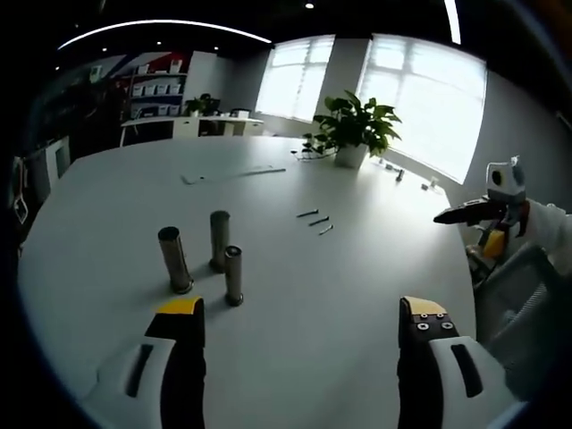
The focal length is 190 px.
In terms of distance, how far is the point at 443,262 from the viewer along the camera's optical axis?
30.3 centimetres

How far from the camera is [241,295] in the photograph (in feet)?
0.544

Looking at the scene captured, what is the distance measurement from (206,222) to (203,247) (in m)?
0.056

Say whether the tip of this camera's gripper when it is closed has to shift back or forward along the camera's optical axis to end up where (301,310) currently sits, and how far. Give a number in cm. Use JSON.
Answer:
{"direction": "forward", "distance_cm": 5.5}

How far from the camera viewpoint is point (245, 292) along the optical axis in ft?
0.570

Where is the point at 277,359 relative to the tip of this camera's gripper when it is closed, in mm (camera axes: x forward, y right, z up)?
(6, -20, -55)

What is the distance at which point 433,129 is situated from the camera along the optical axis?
1703 mm

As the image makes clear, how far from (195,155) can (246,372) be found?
602mm

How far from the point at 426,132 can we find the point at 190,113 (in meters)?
3.466

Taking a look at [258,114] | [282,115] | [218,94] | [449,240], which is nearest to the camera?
[449,240]

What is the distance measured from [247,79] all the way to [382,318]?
5.175 metres

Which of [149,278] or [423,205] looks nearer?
[149,278]

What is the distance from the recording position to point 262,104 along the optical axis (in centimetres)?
357.7

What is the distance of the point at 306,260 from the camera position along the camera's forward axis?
237 millimetres

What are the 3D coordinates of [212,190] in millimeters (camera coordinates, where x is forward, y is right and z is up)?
(342, -167, 54)

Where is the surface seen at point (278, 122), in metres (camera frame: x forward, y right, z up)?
(3.348, -0.376, 1.858)

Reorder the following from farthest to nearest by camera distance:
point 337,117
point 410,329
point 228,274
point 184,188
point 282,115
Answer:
point 282,115, point 337,117, point 184,188, point 228,274, point 410,329

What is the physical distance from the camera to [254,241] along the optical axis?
24.5 cm

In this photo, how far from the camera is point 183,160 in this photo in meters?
0.462

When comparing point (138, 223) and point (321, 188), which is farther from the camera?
point (321, 188)

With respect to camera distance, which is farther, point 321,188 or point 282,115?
point 282,115

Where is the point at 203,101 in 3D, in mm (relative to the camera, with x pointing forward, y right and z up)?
(2426, -1569, 1945)

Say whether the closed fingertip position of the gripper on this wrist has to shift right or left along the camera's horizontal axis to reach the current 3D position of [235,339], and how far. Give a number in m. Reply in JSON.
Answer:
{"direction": "left", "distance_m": 0.055}

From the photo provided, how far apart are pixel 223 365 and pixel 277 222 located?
22.0 cm

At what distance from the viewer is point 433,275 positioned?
0.257 metres

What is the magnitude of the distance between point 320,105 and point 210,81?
3504mm

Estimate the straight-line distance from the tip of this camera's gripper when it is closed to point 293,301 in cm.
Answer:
6.7
